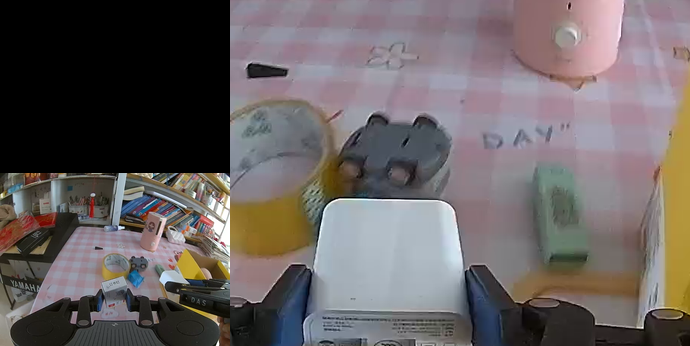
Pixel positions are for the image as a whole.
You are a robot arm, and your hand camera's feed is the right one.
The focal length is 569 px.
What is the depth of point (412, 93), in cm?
40.9
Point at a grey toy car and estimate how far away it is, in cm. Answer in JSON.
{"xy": [397, 156], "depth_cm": 29.6}
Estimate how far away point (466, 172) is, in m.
0.35
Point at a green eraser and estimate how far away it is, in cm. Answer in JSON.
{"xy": [560, 217], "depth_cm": 28.9}
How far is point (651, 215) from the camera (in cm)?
27.2
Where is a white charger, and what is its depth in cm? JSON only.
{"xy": [386, 274], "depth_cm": 13.3}
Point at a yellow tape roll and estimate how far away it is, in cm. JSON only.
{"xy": [265, 175], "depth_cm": 35.9}
